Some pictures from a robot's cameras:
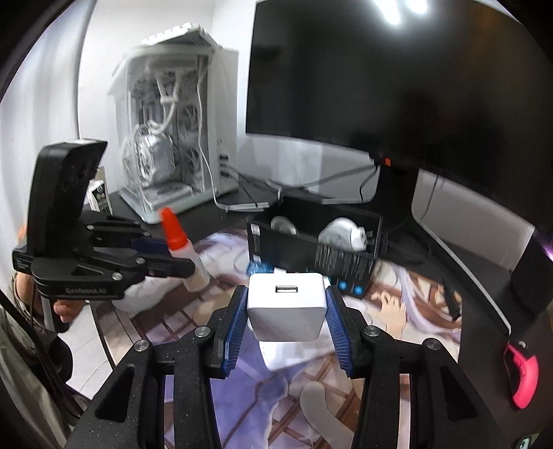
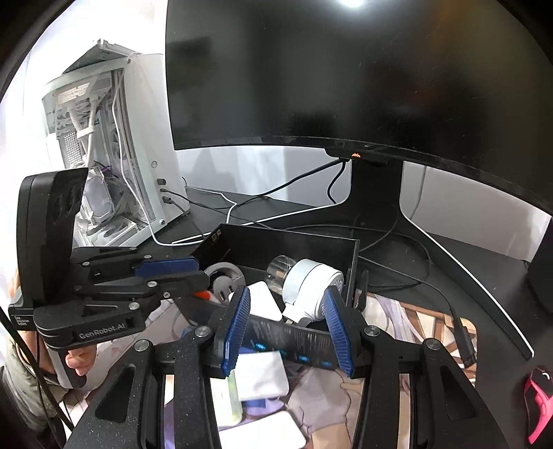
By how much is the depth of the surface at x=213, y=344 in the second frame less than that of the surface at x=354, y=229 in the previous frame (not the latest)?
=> 222 millimeters
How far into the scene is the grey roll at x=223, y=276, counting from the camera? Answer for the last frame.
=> about 220 millimeters
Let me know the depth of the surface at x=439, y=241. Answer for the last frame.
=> about 316 millimeters
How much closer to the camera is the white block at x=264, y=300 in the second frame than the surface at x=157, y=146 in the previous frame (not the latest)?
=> 173 millimeters
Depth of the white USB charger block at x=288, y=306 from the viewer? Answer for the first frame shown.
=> about 104 millimeters
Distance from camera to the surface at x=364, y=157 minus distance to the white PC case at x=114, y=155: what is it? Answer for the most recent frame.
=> about -165 millimeters
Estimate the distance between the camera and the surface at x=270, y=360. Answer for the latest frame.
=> about 162 millimeters
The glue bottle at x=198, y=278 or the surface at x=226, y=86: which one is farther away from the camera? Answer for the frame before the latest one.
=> the surface at x=226, y=86
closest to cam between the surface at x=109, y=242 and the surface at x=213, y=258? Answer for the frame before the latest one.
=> the surface at x=109, y=242
